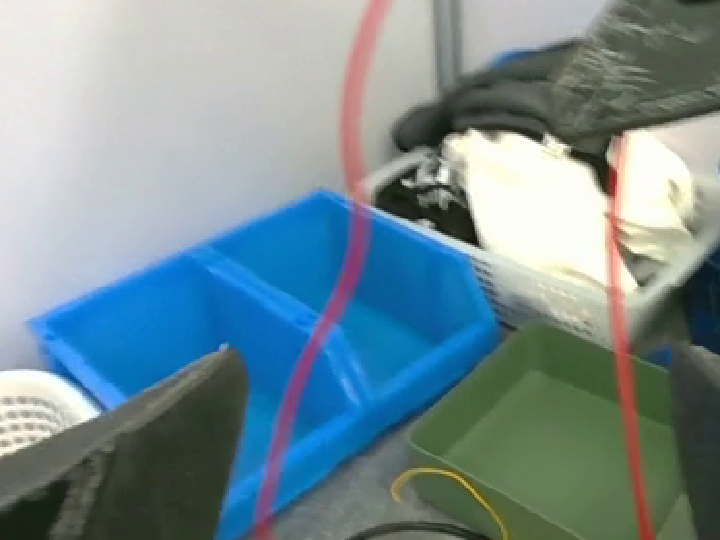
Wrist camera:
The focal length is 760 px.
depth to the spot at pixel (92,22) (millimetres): 638
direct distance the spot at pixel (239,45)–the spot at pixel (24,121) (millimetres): 206
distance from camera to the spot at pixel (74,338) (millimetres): 668
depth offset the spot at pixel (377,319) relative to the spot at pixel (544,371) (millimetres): 105
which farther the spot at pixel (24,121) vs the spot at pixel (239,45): spot at pixel (239,45)
